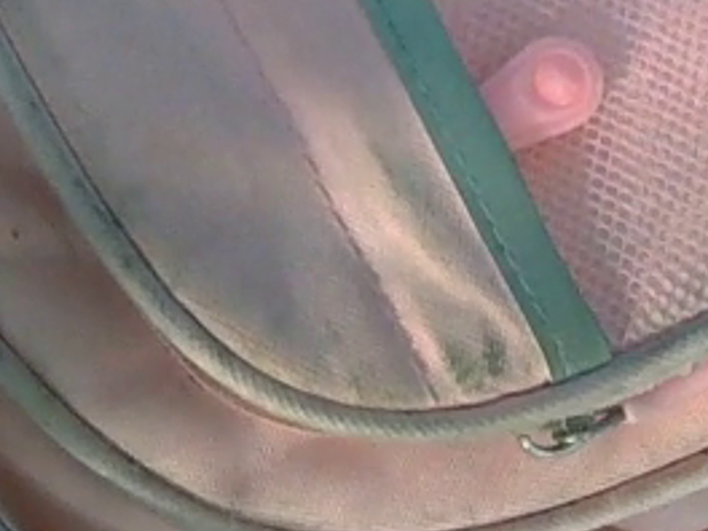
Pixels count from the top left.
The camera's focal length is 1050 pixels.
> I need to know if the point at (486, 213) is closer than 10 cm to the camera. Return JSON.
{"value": false}
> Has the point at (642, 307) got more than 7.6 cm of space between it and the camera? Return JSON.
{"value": true}
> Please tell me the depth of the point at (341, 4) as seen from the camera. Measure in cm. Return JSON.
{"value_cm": 14.4}
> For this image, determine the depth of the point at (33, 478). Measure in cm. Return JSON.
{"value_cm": 15.6}
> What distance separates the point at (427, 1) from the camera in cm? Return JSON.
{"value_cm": 14.5}
